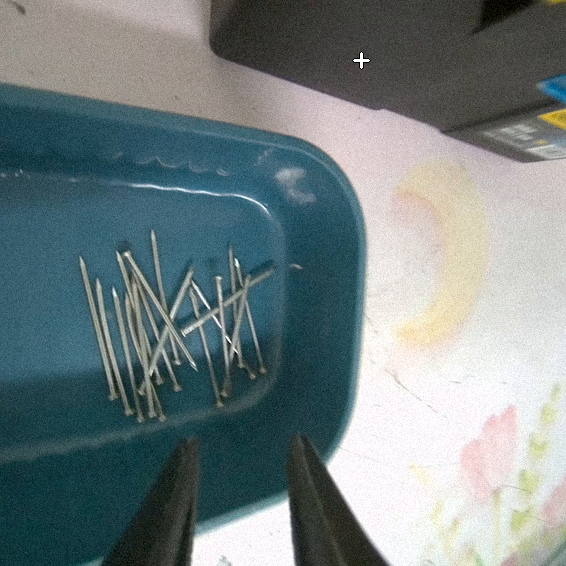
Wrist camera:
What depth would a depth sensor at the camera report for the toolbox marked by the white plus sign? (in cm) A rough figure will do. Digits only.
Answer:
16
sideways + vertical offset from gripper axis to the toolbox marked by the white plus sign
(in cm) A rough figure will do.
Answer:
right 6 / up 11
